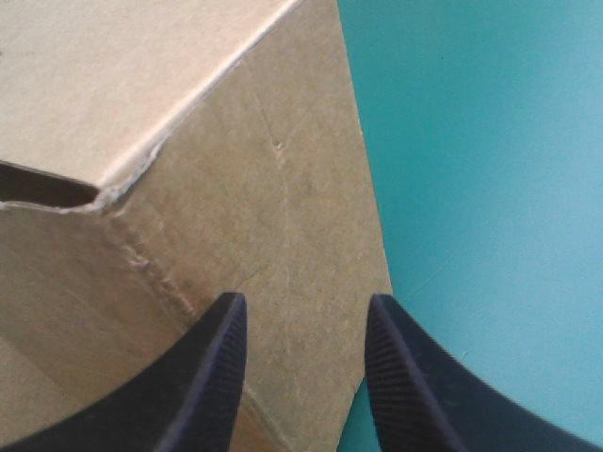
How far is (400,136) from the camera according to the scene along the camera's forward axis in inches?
13.04

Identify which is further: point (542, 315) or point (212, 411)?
point (542, 315)

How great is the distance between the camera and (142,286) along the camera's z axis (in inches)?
4.19

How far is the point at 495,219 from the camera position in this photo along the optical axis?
271 mm

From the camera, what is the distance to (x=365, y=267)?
21.8cm

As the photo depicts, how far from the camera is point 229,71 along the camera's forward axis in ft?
0.362

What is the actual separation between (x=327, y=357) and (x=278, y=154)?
0.104 m

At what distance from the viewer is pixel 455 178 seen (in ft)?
0.972

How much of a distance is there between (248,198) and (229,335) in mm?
42

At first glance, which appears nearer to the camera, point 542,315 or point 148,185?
point 148,185

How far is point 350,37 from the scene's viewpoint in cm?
41.6

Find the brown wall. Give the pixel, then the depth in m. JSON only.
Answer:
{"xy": [284, 217], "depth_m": 0.147}

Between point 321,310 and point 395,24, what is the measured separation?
1.001 ft

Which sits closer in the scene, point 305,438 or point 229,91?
point 229,91

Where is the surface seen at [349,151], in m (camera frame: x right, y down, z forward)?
(0.019, -0.021, 0.179)

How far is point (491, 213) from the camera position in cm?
27.4

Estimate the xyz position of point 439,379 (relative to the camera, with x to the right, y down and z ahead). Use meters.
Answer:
(0.024, 0.030, 0.080)

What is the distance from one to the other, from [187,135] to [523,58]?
30.7 centimetres
